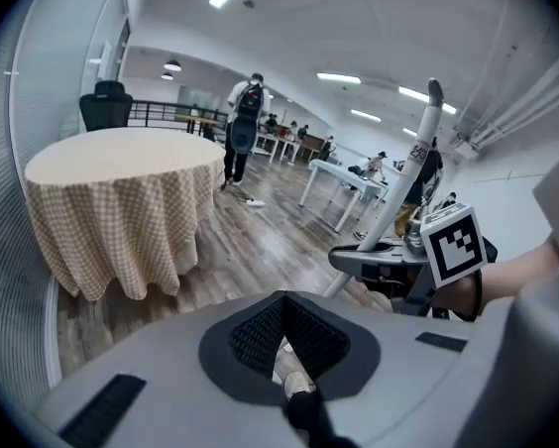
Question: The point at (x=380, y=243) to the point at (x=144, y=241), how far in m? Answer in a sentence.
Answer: The vector from the point at (x=380, y=243) to the point at (x=144, y=241) has a length of 0.64 metres.

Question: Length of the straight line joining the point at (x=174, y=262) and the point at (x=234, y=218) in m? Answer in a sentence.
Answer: Going straight from the point at (x=174, y=262) to the point at (x=234, y=218) covers 0.94 metres.

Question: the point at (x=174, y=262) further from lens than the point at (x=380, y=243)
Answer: Yes

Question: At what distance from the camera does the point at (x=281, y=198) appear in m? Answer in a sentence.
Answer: The distance from the camera to the point at (x=281, y=198) is 2.32 metres.

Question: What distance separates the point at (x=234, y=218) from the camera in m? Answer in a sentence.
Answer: The camera depth at the point at (x=234, y=218) is 1.52 metres.

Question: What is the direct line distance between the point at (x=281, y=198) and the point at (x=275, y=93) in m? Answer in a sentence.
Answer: From the point at (x=281, y=198) to the point at (x=275, y=93) it is 4.24 metres.

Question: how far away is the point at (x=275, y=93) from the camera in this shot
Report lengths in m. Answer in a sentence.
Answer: Relative to the camera, the point at (x=275, y=93) sits at a depth of 3.99 metres.

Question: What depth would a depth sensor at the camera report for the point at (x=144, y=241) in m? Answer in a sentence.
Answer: The camera sees the point at (x=144, y=241) at a depth of 0.41 metres.

